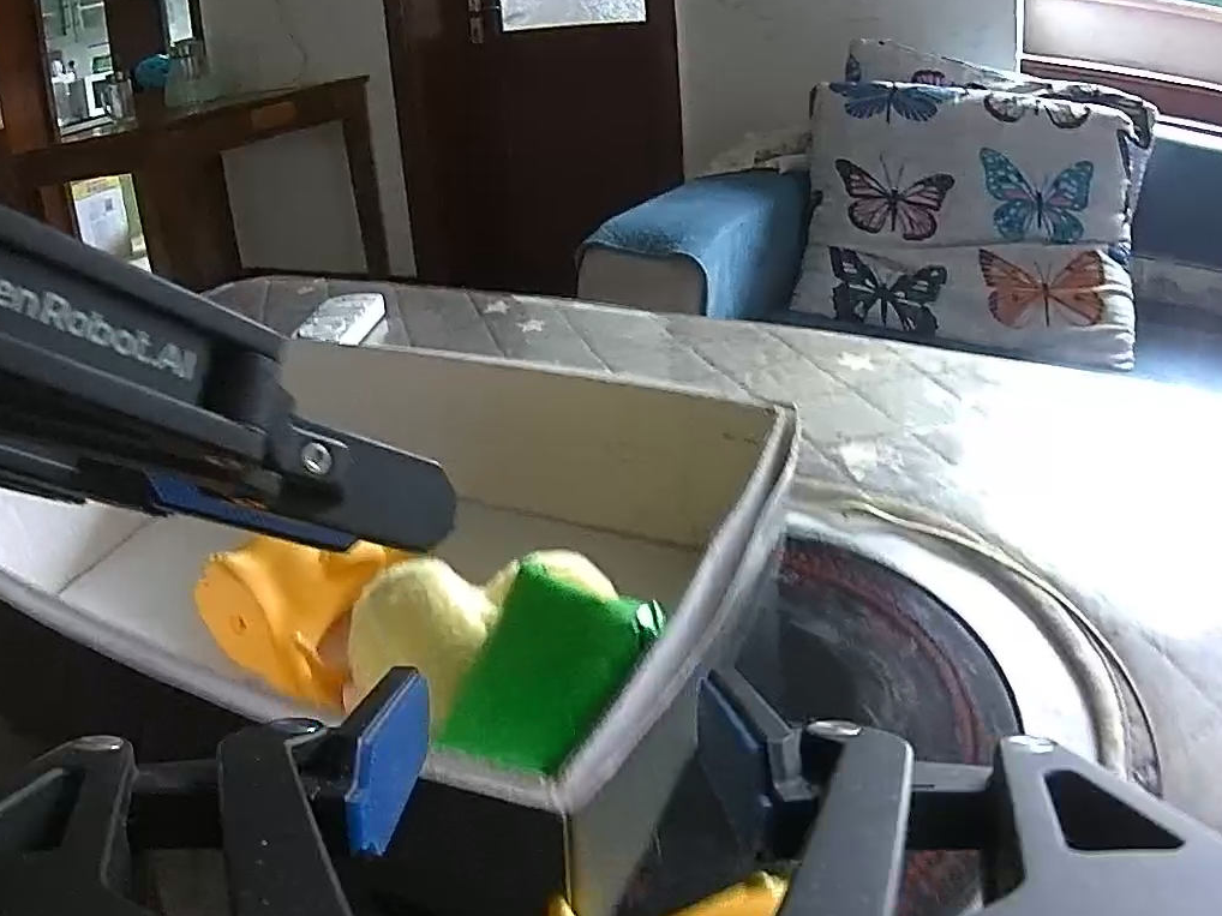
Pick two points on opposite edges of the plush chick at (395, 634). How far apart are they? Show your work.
Actual size ≈ 3.5 cm
Opposite edges: (352, 612), (467, 671)
Size in pixels = √((467 − 352)² + (671 − 612)²) = 129 px
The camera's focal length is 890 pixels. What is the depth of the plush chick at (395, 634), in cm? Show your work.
Depth = focal length × actual size ÷ size in pixels = 890 × 3.5 ÷ 129 = 24.1 cm
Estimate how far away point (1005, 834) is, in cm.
7.0
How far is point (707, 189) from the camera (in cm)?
148.4
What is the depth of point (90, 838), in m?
0.066
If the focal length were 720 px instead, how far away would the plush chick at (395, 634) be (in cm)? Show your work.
Depth = focal length × actual size ÷ size in pixels = 720 × 3.5 ÷ 129 = 19.5 cm
